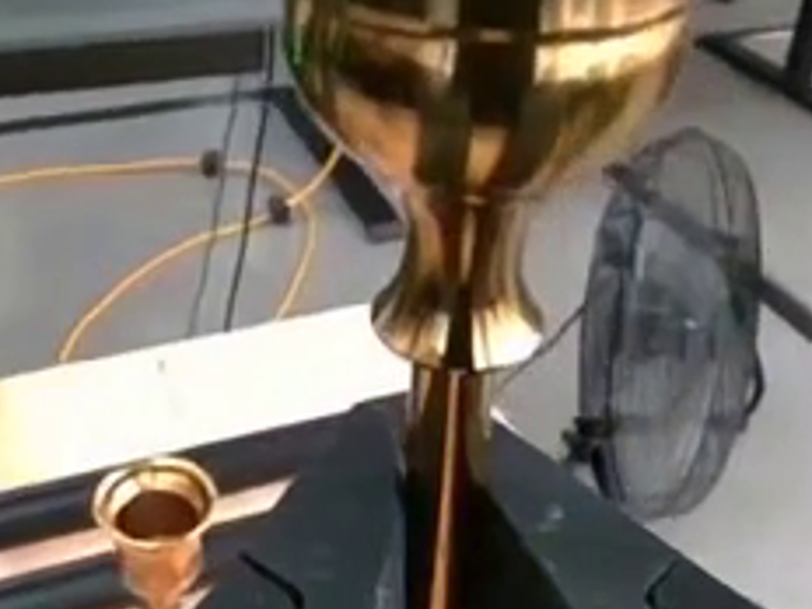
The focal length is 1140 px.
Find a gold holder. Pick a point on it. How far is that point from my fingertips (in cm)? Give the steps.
Where the fingertips would meet: pixel (439, 457), depth ≈ 10.9 cm
Gold holder: pixel (155, 495), depth ≈ 31.8 cm
Ahead = object depth - fingertip depth = 31.8 - 10.9 = 20.9 cm
Right of the fingertips ≈ -5.9 cm
Down from the fingertips ≈ 4.6 cm
Straight-line distance = √(ahead² + right² + down²) = √(20.9² + (-5.9)² + 4.6²) = 22.2 cm
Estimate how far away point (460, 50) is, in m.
0.08
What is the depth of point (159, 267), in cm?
230.6
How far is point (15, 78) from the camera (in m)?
0.73
